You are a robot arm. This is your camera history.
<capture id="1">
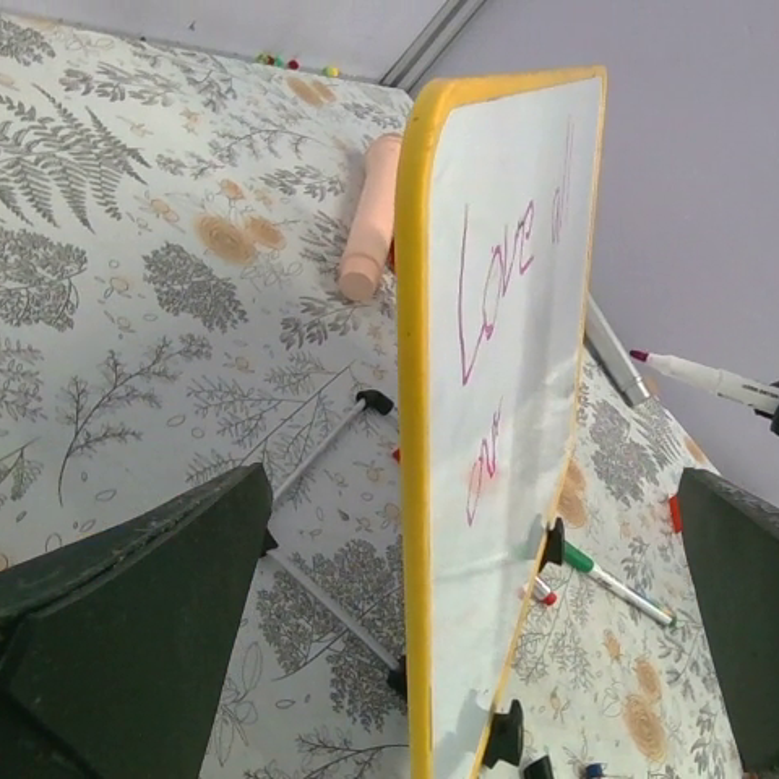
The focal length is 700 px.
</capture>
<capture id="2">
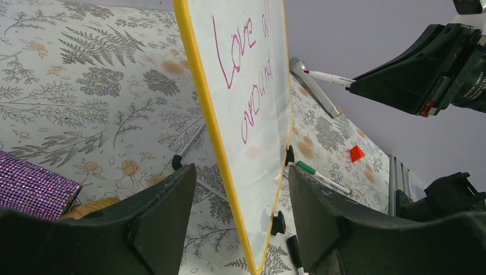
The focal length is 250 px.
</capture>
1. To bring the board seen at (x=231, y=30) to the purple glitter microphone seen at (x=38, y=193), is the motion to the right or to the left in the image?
left
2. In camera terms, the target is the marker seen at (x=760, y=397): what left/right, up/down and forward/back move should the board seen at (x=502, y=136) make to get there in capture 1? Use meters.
0.100 meters to the right; 0.071 meters down; 0.073 meters forward
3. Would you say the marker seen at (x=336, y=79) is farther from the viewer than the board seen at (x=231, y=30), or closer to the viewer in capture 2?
farther
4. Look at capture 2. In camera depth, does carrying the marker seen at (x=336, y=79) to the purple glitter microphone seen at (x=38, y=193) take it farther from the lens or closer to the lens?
closer
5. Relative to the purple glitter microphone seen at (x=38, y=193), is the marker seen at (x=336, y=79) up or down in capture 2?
up
